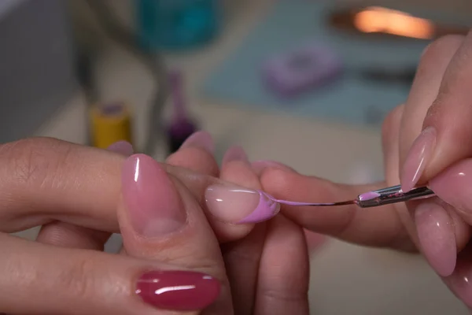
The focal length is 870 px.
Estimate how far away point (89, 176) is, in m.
0.20
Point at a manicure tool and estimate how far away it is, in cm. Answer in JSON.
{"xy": [374, 198], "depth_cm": 21.2}
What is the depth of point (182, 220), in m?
0.20
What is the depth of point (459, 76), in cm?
20.4
